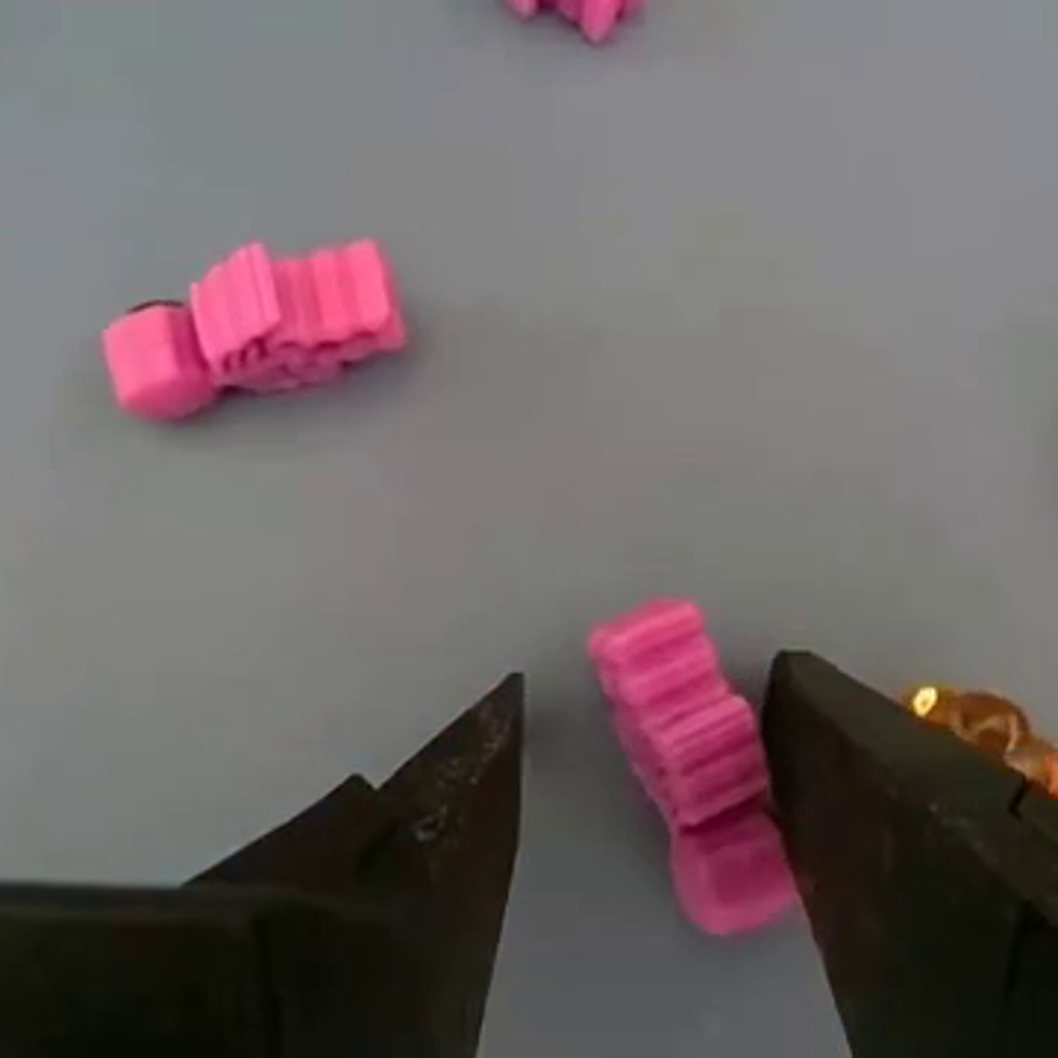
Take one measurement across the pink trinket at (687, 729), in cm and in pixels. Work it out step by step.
Real size: about 3.5 cm
Endpoints: (641, 605), (761, 924)
Size in pixels = sqrt((761 - 641)^2 + (924 - 605)^2) = 341 px
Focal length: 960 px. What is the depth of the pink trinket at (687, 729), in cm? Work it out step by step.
Depth = focal length * real size / size in pixels = 960 * 3.5 / 341 = 9.9 cm
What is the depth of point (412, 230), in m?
0.120
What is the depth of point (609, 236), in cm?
12.0
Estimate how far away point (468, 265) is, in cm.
11.9
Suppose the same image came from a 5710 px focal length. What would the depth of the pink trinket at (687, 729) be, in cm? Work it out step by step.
Depth = focal length * real size / size in pixels = 5710 * 3.5 / 341 = 58.6 cm
